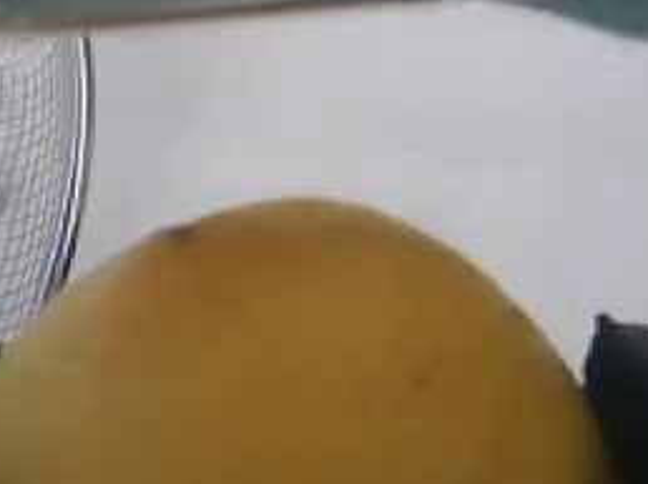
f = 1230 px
In this image, the depth of point (491,86) is roughly 0.42 m.
The picture puts point (13,231) at a depth of 0.39 m.
Point (491,86) and point (641,119) are 0.05 m apart.
The scene depth at point (641,119) is 0.41 m.
The actual distance between point (36,13) and point (528,382) is close to 0.06 m.
